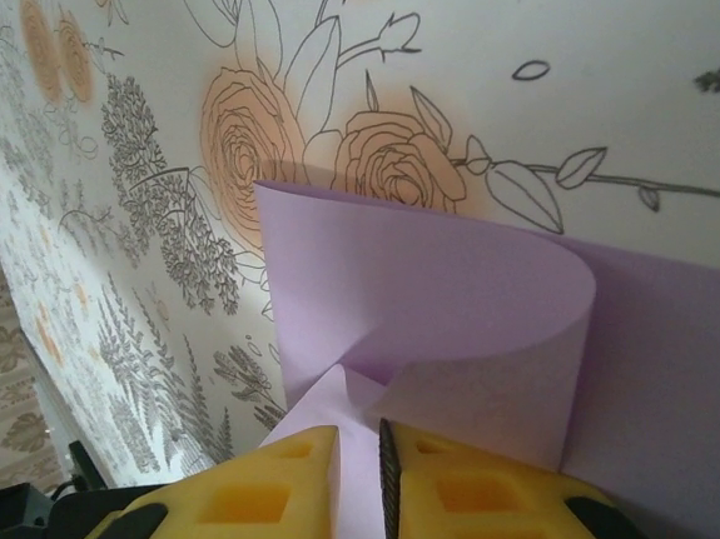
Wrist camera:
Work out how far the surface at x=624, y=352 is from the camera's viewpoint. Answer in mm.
It's roughly 58 mm from the lens.

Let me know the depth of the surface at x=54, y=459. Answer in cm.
Roughly 72 cm from the viewpoint.

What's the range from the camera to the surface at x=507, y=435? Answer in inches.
Roughly 3 in from the viewpoint.

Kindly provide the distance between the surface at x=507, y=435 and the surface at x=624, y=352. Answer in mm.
The distance is about 24 mm.

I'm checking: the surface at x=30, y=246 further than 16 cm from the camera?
Yes.

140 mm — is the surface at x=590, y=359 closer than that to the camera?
Yes.

